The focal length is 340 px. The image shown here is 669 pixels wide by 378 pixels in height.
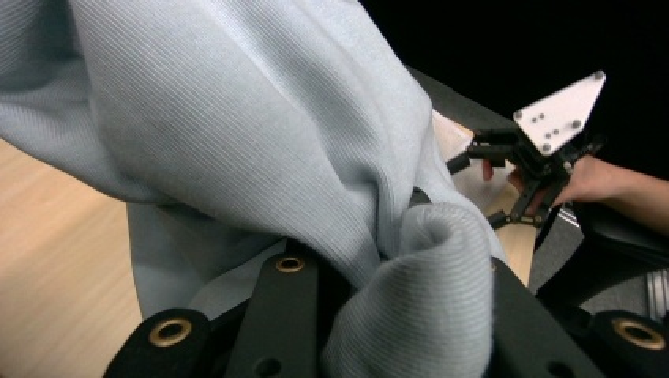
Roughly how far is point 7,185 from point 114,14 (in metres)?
0.38

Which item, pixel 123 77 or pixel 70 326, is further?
pixel 70 326

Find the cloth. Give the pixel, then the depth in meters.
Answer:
(237,142), 0.076 meters

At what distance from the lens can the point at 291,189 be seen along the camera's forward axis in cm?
8.1

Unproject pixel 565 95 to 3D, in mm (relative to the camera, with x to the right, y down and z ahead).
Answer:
(216, -88, 318)

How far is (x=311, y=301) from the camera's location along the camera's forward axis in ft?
0.21

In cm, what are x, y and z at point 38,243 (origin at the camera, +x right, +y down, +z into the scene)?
(-27.1, 4.9, 31.0)

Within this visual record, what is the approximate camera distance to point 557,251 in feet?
4.13

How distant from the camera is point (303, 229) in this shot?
0.08 metres

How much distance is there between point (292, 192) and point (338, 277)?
0.02 metres

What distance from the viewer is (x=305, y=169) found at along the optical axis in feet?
0.27

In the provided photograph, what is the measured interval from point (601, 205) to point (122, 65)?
20.28 inches

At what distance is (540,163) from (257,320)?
362 mm

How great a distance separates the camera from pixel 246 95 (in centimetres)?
7.8

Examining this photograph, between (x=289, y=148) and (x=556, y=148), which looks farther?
(x=556, y=148)

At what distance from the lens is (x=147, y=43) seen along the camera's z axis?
0.230 ft

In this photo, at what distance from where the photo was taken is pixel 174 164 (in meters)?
0.08

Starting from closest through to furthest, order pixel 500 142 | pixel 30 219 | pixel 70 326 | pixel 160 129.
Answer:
pixel 160 129 → pixel 70 326 → pixel 30 219 → pixel 500 142
